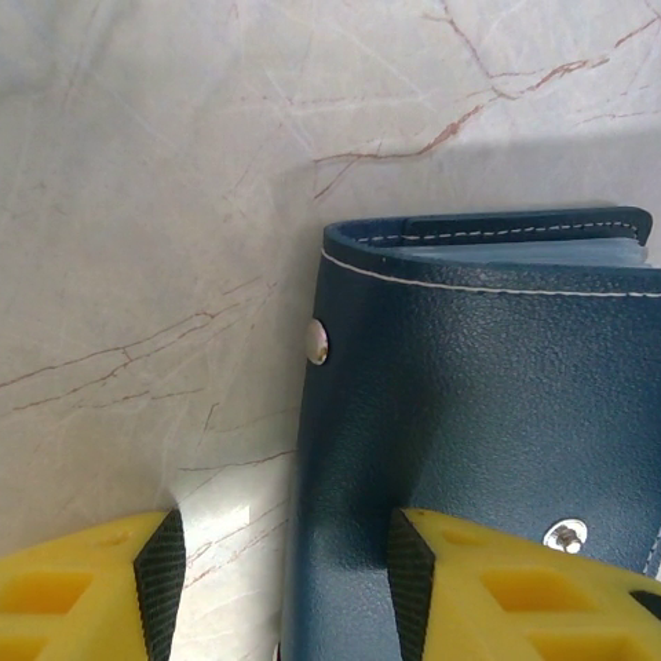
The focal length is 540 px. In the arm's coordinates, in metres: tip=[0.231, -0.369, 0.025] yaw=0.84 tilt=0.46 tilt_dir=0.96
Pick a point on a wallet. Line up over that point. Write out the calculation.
Wallet: pixel (518, 379)
Spot straight below the gripper: (284, 536)
Offset right in the picture ≈ 0.031 m
Offset up in the picture ≈ 0.031 m
Picture right, in the arm's axes = (cos(yaw), sin(yaw)) = (cos(0.84), sin(0.84)) = (0.667, 0.745)
Picture up, in the arm's axes = (-sin(yaw), cos(yaw)) = (-0.745, 0.667)
Move = offset right × picture right + offset up × picture up = 0.031 × (0.667, 0.745) + 0.031 × (-0.745, 0.667) = (-0.002, 0.044) m
New position = tip + move = (0.231, -0.369) + (-0.002, 0.044) = (0.229, -0.325) m
Length of the move = √((-0.002)² + 0.044²) = 0.044 m
Lined up before the move (within 0.02 m)? 0.044 ≥ 0.02, so no
